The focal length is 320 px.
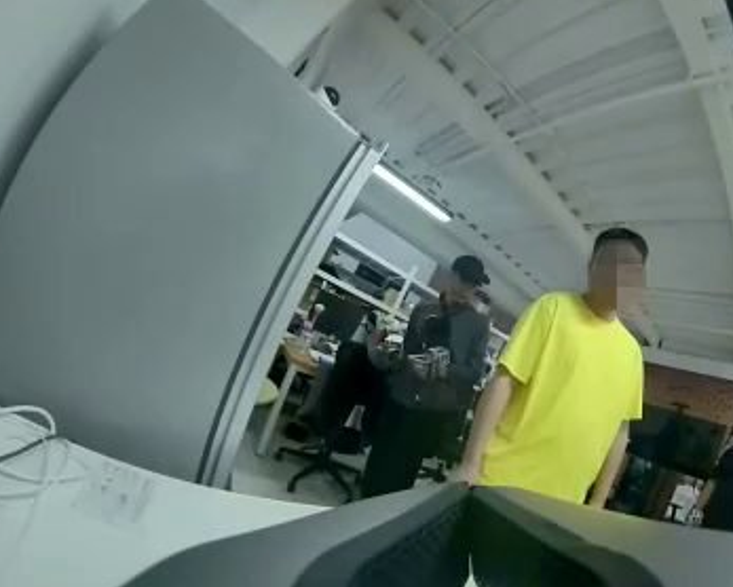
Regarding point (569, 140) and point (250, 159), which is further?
point (569, 140)

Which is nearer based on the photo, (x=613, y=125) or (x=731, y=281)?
(x=613, y=125)

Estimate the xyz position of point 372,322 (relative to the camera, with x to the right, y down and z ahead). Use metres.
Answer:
(0.035, 0.171, 1.959)

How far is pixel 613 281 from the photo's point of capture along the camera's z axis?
0.746 m

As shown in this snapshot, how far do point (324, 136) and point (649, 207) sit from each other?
2.509 metres

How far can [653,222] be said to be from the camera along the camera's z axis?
1860 mm

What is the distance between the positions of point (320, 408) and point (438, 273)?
2.727m

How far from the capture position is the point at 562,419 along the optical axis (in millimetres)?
761

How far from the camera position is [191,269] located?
1.851ft

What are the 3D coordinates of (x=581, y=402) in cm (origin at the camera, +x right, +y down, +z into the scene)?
(62.2, 32.7, 76.0)

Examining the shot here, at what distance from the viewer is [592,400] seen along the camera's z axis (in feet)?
2.487

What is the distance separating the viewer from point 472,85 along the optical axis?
195.0cm

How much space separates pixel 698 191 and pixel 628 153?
22.78 inches

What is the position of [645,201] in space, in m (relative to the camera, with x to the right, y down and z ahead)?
(2.033, -0.775, 1.767)

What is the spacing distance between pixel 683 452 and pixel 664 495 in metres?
0.599

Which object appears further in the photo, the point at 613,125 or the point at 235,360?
the point at 613,125

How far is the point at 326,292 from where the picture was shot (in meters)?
2.905

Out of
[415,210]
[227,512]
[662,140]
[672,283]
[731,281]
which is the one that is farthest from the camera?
[415,210]

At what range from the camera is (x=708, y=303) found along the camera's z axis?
6.837 ft

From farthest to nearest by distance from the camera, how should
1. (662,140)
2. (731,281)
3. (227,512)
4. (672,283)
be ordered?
(672,283)
(731,281)
(662,140)
(227,512)

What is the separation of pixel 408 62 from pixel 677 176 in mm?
1966

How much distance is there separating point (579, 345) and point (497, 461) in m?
0.439

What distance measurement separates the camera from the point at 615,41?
105.6 centimetres
